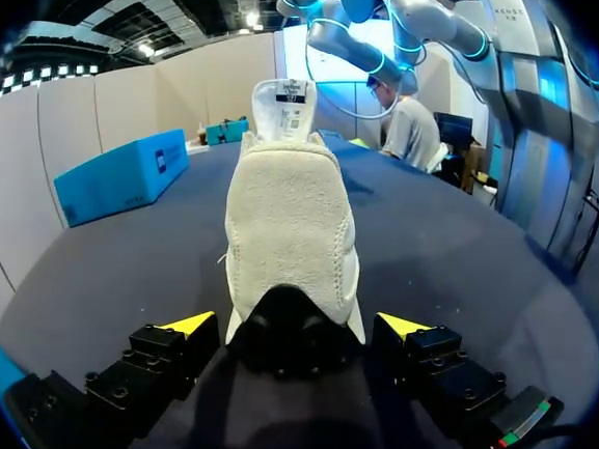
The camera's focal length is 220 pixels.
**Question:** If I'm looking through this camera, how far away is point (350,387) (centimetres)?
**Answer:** 10.2

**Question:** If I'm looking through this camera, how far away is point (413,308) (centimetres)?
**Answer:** 14.9

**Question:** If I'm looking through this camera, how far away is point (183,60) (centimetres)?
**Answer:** 172.6

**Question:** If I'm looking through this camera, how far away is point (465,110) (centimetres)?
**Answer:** 206.4

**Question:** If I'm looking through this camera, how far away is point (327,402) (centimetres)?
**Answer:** 9.4

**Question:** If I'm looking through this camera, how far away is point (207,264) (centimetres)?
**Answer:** 21.0

